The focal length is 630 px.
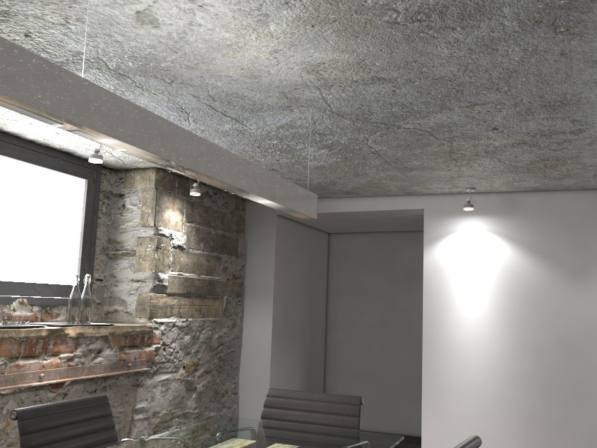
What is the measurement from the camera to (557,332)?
4502 mm

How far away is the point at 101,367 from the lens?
3.73m

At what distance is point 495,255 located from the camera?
15.6ft

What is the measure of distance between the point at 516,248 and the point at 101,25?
140 inches

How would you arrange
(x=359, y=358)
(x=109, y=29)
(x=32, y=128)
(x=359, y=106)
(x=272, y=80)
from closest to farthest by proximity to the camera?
(x=109, y=29), (x=272, y=80), (x=359, y=106), (x=32, y=128), (x=359, y=358)

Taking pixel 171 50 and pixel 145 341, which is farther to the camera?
pixel 145 341

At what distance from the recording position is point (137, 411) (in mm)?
4072

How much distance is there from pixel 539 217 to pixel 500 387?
4.26ft

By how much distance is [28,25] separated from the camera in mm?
2158

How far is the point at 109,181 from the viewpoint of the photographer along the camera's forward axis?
4.44m

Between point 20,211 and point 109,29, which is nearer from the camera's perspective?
point 109,29

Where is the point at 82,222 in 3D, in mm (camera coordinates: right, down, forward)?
(-1436, -10, 4191)

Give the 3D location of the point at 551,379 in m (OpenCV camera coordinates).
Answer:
(1.82, 1.12, 4.47)

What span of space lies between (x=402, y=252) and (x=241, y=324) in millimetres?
1908

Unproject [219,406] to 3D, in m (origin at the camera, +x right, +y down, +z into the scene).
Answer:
(-0.64, 1.48, 5.09)

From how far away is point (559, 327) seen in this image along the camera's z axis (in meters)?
4.50

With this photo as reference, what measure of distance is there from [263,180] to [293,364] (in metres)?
3.72

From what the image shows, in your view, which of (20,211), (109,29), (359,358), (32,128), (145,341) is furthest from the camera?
(359,358)

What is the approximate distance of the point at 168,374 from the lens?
4410 mm

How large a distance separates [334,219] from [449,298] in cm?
138

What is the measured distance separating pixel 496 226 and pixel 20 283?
10.9 feet

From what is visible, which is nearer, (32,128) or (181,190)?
(32,128)

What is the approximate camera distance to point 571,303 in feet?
14.7
